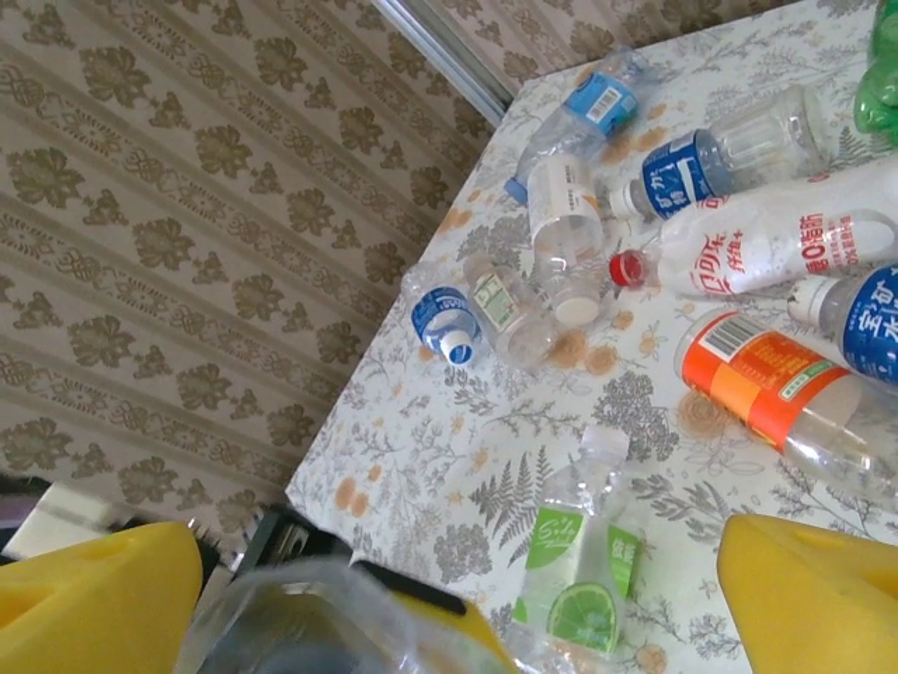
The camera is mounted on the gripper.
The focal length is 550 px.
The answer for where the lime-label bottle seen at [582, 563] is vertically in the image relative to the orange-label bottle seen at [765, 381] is down.
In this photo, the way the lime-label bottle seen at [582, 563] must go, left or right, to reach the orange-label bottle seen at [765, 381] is right.
